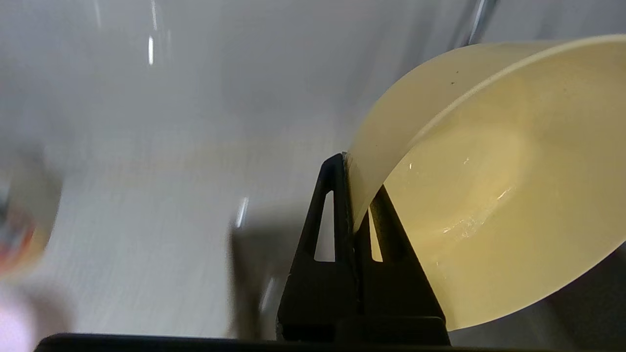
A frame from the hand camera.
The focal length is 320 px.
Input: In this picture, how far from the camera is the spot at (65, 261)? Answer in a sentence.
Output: Looking through the camera, the spot at (65, 261) is about 13.9 inches away.
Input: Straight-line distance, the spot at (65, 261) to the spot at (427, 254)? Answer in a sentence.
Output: Going straight from the spot at (65, 261) to the spot at (427, 254) covers 15.3 inches.
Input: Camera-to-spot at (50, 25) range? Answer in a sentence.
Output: The picture puts the spot at (50, 25) at a depth of 13.0 inches.
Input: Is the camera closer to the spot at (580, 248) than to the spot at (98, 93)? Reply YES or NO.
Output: YES
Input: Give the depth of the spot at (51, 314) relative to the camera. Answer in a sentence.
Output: The picture puts the spot at (51, 314) at a depth of 12.6 inches.
